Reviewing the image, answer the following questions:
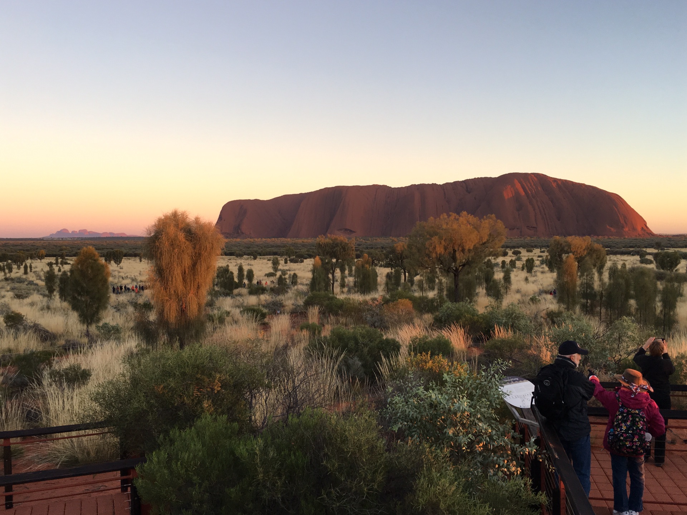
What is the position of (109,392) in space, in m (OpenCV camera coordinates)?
(-2.00, 1.15, 3.58)

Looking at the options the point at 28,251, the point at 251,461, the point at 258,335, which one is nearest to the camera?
the point at 251,461

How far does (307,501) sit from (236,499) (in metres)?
0.39

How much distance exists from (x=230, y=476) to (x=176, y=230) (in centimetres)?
646

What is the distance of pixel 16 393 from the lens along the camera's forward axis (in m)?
6.94

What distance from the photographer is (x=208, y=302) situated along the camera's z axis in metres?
17.9

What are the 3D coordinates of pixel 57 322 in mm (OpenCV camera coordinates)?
(-8907, 2025, 13086)

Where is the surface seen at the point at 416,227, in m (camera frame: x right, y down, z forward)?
(2.86, -1.16, 16.48)

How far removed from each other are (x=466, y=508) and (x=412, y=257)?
14464mm

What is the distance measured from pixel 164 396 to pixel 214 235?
5.54 m

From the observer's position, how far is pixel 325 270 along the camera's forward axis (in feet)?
80.5

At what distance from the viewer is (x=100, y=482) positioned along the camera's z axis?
9.27 feet

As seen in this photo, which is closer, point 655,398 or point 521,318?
point 655,398

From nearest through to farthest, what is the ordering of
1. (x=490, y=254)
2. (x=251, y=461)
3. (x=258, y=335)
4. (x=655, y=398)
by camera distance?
(x=251, y=461) → (x=655, y=398) → (x=258, y=335) → (x=490, y=254)

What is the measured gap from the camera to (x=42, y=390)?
6.48 meters

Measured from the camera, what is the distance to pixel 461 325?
11.2 m

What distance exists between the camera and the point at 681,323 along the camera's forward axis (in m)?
13.4

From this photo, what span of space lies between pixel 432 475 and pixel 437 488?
14 centimetres

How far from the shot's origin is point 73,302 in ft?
38.0

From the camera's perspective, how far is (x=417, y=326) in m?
11.5

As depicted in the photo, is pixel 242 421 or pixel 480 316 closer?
pixel 242 421

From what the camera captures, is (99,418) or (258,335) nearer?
(99,418)

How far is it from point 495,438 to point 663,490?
7.00 feet
